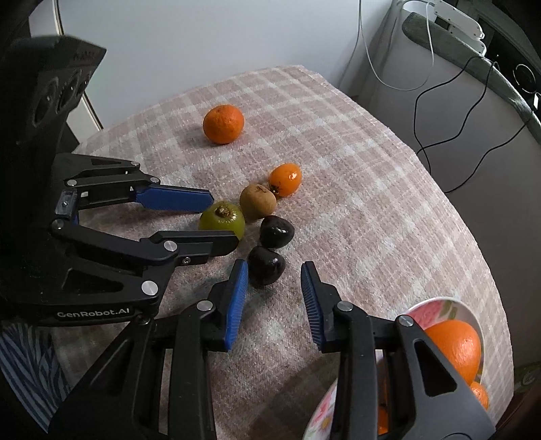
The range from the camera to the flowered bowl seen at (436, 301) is 10.2 centimetres.
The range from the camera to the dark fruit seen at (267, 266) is 12.6 centimetres.
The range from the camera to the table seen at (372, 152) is 20.6 centimetres.
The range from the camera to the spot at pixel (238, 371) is 10.5 centimetres.
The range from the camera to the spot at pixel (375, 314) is 13.0 centimetres.
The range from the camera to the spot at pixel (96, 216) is 14.3 centimetres.
